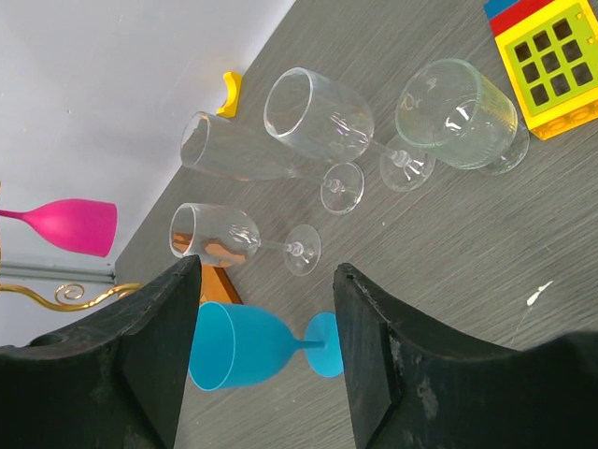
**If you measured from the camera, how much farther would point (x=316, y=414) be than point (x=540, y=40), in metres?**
By about 0.142 m.

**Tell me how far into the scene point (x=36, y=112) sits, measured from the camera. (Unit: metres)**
Somewhere near 0.669 m.

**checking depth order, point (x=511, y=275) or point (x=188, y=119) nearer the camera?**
Point (x=511, y=275).

